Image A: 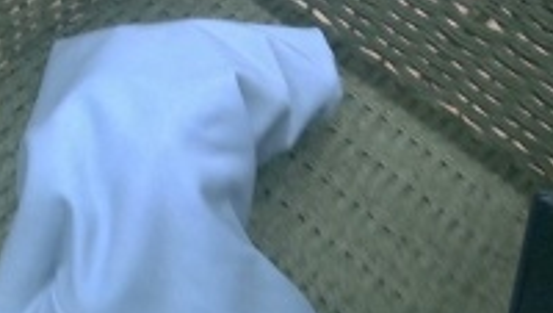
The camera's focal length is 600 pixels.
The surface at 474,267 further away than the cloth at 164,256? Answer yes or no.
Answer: yes
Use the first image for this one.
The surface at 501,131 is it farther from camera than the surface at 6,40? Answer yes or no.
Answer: yes
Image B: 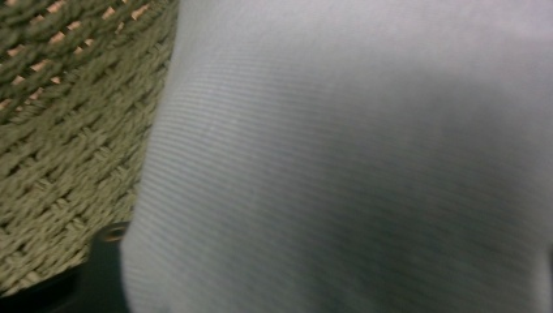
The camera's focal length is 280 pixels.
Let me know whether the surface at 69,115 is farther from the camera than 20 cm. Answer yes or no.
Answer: no
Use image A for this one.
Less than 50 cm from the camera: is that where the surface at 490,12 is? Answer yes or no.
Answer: yes
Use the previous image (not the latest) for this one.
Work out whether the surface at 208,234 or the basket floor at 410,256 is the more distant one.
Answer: basket floor at 410,256
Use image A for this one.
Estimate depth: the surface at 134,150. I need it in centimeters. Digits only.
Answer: 19
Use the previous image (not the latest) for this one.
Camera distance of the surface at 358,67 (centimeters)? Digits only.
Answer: 36
